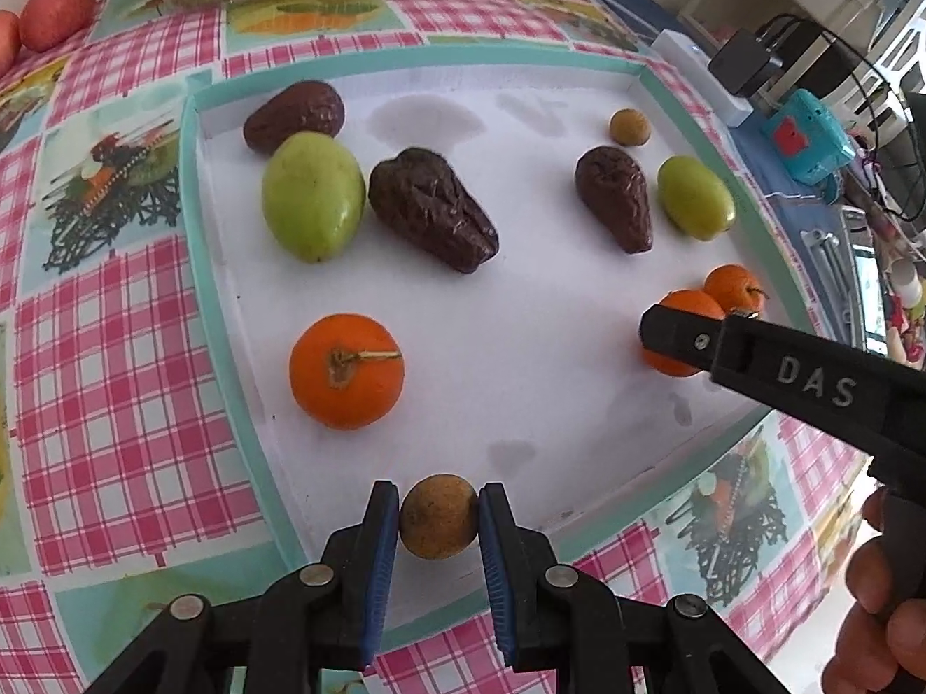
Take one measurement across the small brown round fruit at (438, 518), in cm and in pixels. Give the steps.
Actual span ≈ 2.4 cm
Endpoints: (438, 474), (438, 560)
Span in pixels = 560 - 474 = 86 px
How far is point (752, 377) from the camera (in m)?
0.085
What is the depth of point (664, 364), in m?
0.154
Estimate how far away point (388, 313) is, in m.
0.155
